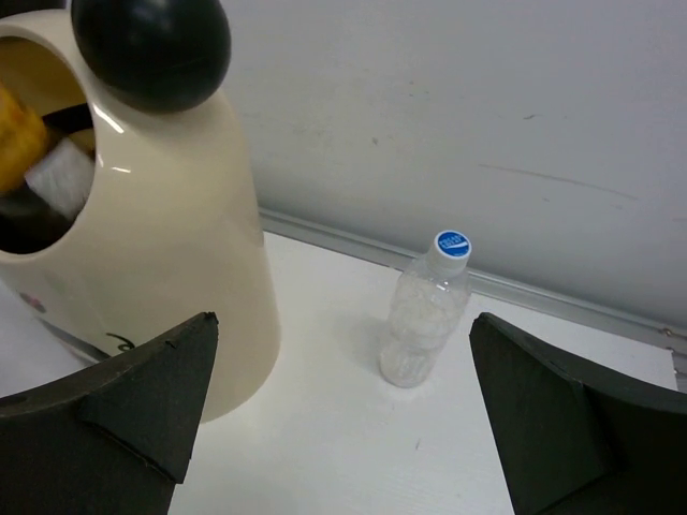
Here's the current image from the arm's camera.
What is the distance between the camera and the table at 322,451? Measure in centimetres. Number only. 42.0
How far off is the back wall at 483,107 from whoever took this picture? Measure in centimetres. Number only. 46.5
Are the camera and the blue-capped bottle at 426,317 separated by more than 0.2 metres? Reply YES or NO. YES.
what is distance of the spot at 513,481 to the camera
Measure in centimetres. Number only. 11.2
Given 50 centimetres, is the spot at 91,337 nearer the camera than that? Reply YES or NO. YES.
